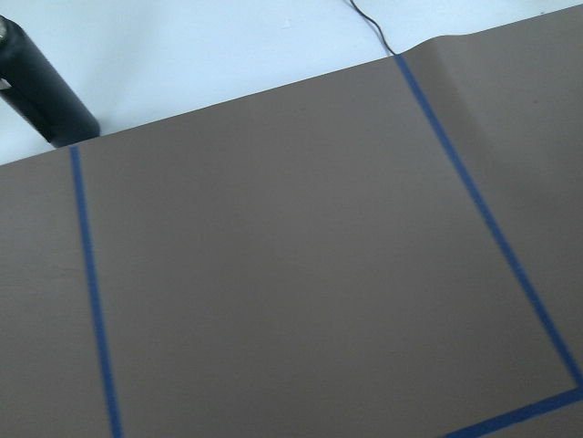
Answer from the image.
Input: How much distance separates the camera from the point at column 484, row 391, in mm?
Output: Somewhere near 360 mm.
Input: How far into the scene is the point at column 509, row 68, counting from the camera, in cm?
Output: 49.3 cm from the camera.
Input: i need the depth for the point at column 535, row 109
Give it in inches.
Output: Maybe 18.5 in.
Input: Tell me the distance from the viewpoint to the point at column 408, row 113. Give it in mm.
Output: Looks like 470 mm.
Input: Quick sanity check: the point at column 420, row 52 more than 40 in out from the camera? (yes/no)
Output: No.
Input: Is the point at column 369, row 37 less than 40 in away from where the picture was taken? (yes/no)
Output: Yes.
